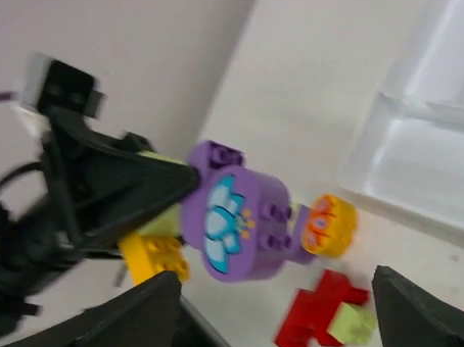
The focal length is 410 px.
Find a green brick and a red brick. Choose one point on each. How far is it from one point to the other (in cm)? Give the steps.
Green brick: at (353, 327), depth ≈ 35.6 cm
Red brick: at (317, 308), depth ≈ 38.4 cm
Gap in the image plane ≈ 3.2 cm
Depth gap = 38.4 - 35.6 = 2.8 cm
Total distance = √(gap in the image plane² + depth gap²) = √(3.2² + 2.8²) = 4.3 cm
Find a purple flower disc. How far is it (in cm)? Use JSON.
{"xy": [235, 225], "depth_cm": 21.3}
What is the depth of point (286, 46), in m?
0.598
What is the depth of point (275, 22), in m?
0.640
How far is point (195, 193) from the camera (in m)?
0.233
